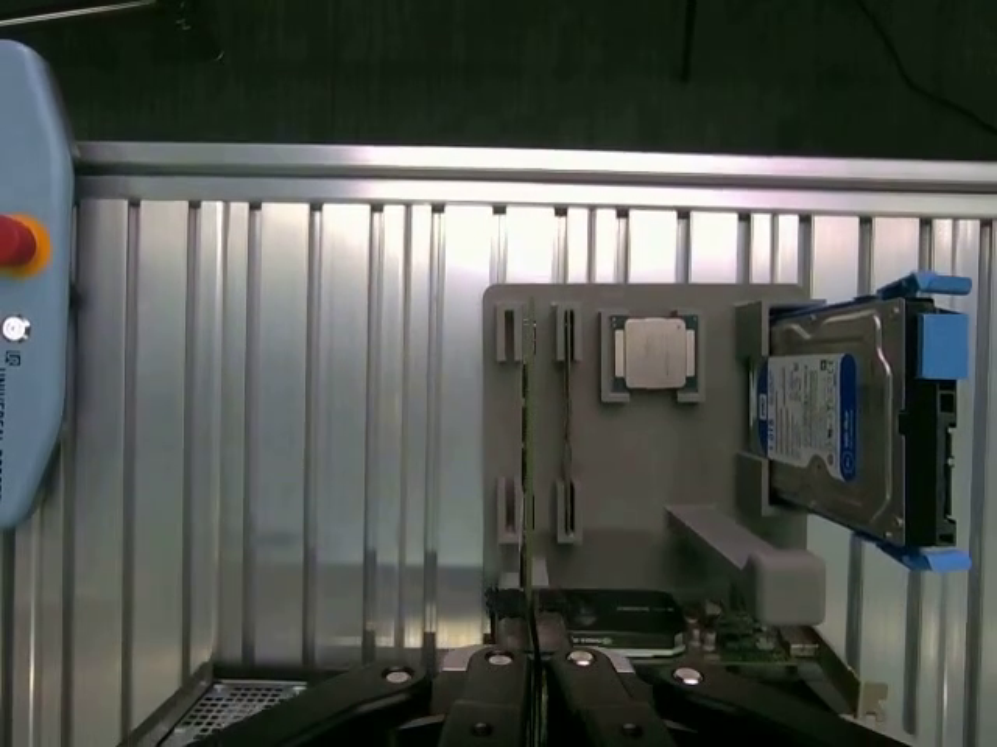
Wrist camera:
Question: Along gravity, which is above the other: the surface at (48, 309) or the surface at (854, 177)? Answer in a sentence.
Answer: The surface at (48, 309) is higher.

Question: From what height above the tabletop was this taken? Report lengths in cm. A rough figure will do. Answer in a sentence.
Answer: The camera is at 40cm.

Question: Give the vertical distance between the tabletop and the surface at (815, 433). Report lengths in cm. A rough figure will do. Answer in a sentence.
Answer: Its height is 9cm.

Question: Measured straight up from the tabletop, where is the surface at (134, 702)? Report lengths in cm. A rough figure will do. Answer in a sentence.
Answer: Its height is 0cm.

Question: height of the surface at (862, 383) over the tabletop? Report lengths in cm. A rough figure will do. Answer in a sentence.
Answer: Its height is 13cm.

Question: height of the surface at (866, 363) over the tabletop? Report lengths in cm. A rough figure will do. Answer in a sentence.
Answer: It's 13cm up.

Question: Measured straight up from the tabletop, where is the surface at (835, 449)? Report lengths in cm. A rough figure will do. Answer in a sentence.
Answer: It's 11cm up.

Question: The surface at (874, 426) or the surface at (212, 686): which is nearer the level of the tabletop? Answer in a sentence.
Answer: It's the surface at (212, 686).

